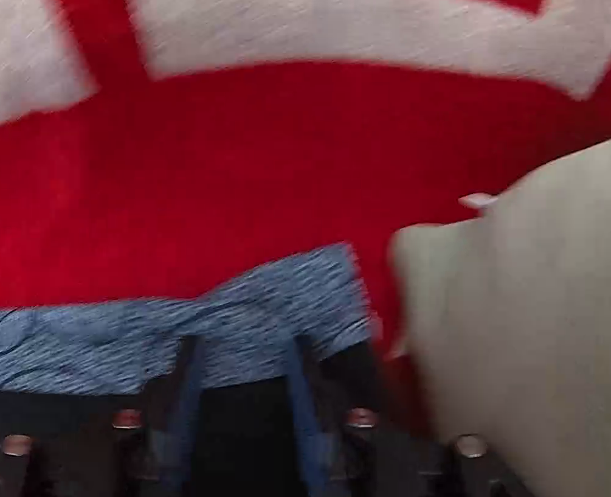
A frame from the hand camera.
Out of the spot at (273, 330) and the spot at (301, 7), closest to the camera is the spot at (301, 7).
Weighing the spot at (155, 288) against the spot at (137, 454) for camera distance, the nearer is the spot at (137, 454).
The camera depth at the spot at (93, 19) is 87 millimeters.
